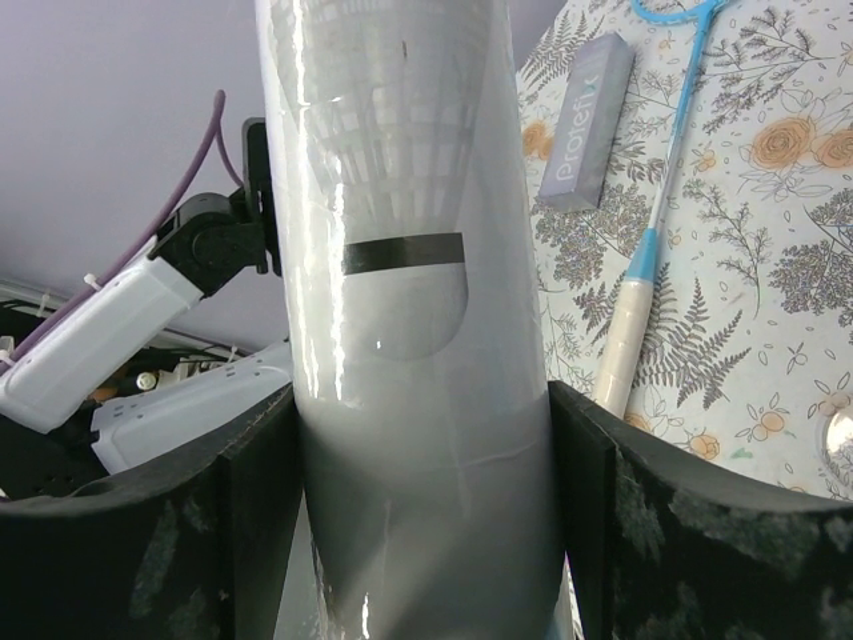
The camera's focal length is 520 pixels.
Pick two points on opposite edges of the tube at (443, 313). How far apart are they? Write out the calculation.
True size ~ 5.4 cm
Endpoints: (292, 330), (537, 304)
Size in the image = sqrt((537 - 292)**2 + (330 - 304)**2) = 246 px
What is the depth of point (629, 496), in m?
0.082
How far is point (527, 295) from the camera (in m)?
0.116
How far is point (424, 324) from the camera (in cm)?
10.3
